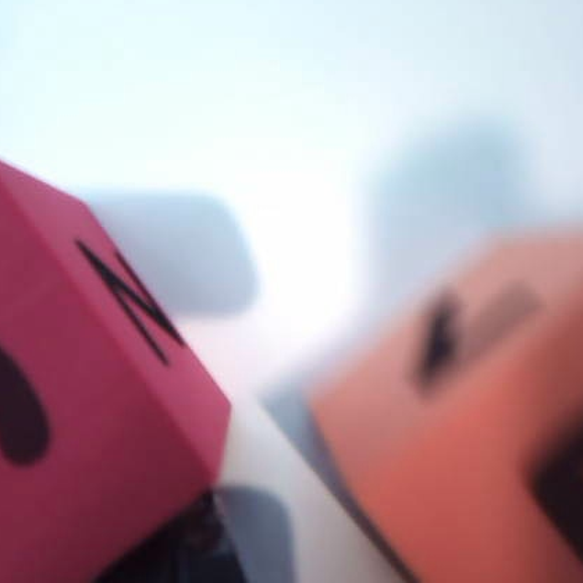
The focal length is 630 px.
(1) The gripper tips — how far from the orange cube at pixel (514, 402)? Tell me briefly.
Solution: That's about 0.050 m.
